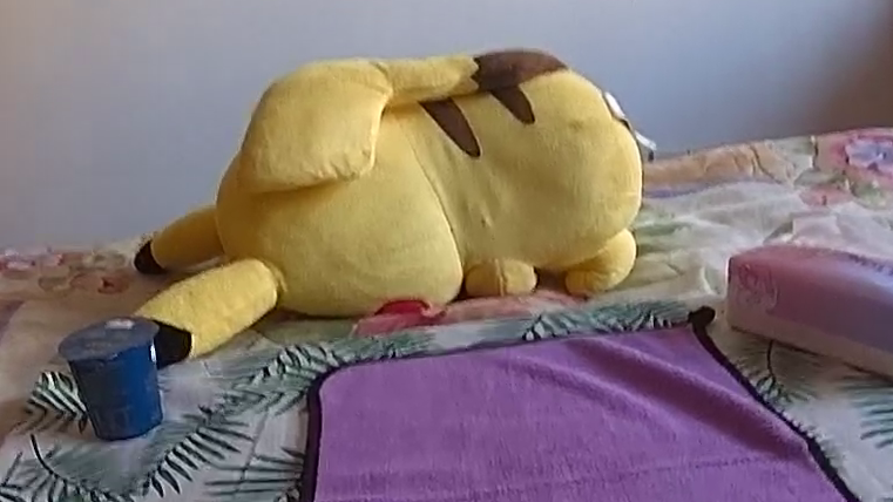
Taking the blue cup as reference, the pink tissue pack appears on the right side in the photo.
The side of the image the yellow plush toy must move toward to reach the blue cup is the left.
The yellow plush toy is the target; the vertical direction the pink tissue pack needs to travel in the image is up.
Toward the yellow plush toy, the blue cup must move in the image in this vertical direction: up.
